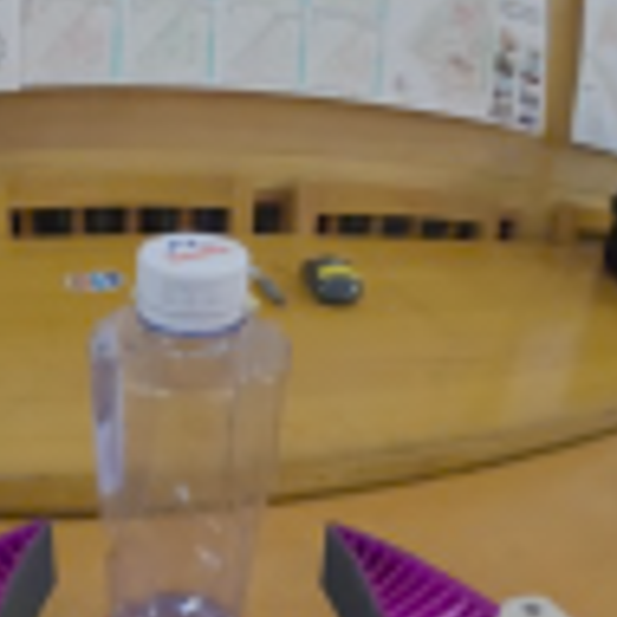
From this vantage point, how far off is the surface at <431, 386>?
Looks like 47.8 centimeters.
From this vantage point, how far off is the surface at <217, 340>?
Looks like 15.6 centimeters.
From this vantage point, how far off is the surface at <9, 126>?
Looks like 63.9 centimeters.
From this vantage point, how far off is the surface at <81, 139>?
Looks like 68.4 centimeters.
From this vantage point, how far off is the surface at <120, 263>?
Looks like 63.3 centimeters.
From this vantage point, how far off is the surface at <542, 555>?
Looks like 37.3 centimeters.
